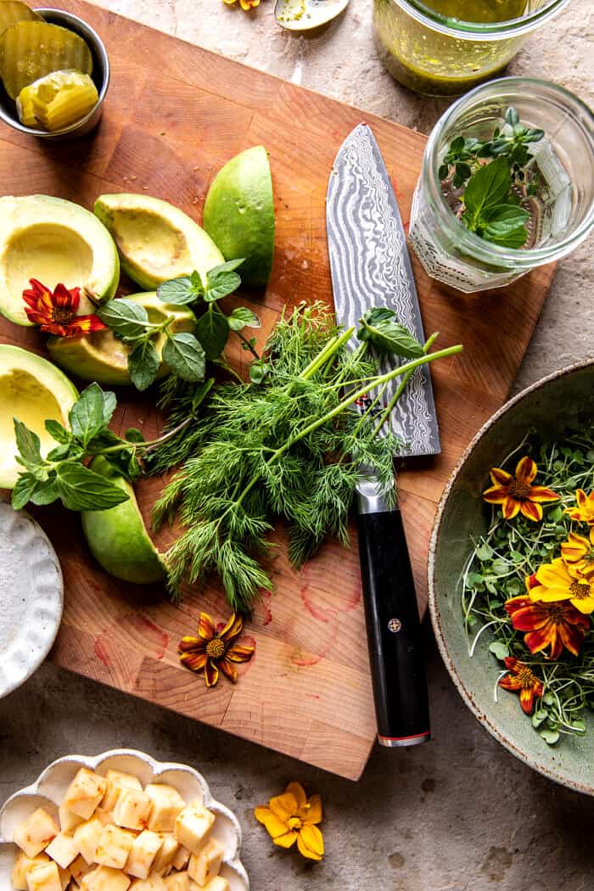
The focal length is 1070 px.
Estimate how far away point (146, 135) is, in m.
0.587
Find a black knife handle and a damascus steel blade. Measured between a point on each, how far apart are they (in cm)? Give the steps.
Black knife handle: at (394, 630), depth ≈ 55.2 cm
Damascus steel blade: at (377, 273), depth ≈ 57.9 cm
Difference across the image ≈ 18.8 cm
Depth difference = 57.9 - 55.2 = 2.7 cm
Total distance = √(difference across the image² + depth difference²) = √(18.8² + 2.7²) = 19.0 cm
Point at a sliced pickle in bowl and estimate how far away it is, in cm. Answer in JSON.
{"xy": [57, 100], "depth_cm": 54.2}
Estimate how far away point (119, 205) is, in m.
0.556
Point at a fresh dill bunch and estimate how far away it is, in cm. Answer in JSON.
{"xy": [274, 456], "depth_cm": 55.0}
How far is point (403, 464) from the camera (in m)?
0.579
